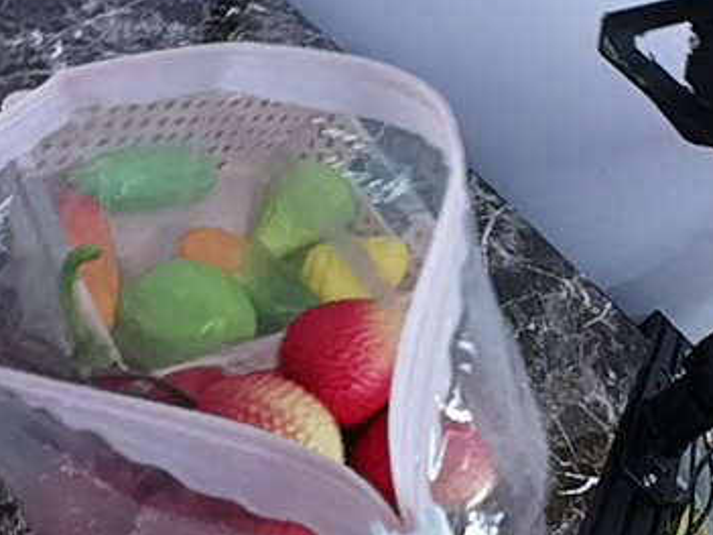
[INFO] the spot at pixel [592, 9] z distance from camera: 726mm
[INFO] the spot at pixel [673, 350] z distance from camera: 773mm
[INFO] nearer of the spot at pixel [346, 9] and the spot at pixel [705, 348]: The spot at pixel [705, 348]
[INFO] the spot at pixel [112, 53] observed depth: 599mm
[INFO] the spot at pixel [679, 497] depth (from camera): 587mm
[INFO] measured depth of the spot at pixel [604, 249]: 821mm
